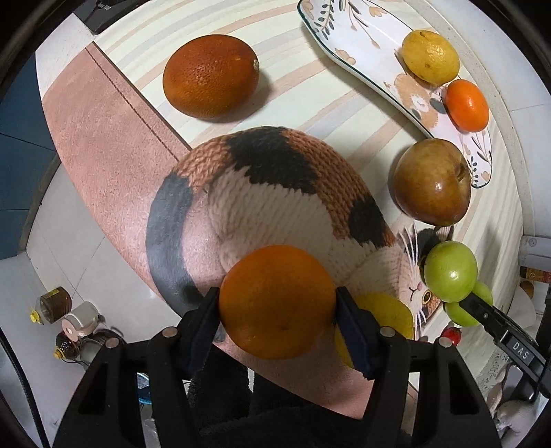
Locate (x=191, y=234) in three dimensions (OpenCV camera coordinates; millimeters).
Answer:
(-54, 0, 126)

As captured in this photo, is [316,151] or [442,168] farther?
[316,151]

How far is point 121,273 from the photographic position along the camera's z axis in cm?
80.9

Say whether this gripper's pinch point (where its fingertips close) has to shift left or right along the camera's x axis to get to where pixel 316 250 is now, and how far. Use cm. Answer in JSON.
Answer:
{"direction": "right", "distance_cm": 2.7}

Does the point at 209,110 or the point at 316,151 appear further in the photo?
the point at 316,151

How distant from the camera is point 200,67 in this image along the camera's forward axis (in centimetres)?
7.2

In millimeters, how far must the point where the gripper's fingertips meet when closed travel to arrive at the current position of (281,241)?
31

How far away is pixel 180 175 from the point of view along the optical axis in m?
0.12

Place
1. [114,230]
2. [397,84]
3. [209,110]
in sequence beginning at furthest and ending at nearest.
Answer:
[397,84], [114,230], [209,110]

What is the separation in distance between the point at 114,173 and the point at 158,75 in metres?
0.08

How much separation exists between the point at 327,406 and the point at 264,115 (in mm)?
270

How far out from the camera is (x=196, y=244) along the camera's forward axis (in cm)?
12.7

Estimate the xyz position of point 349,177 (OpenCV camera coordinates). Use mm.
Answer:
(52, -41, 141)

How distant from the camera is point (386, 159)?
0.480 ft

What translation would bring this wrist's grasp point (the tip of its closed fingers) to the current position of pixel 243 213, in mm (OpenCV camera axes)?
(-21, -48, 0)

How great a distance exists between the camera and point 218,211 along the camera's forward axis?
0.419 ft

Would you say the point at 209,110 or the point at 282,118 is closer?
the point at 209,110

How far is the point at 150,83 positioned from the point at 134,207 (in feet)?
0.32

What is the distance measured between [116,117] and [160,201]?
8.2 centimetres

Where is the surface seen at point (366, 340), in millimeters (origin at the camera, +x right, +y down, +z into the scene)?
(33, 40, 67)

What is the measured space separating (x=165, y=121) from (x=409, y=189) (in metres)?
0.17

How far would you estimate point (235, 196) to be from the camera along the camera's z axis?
12.9 centimetres

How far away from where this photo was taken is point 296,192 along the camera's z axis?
0.444ft

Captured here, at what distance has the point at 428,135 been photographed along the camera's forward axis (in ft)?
0.40

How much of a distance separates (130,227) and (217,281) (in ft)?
0.23

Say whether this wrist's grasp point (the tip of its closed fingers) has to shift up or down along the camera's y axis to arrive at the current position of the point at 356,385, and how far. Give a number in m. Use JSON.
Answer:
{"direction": "down", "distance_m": 0.119}

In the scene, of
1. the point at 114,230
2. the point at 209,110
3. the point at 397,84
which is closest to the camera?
the point at 209,110
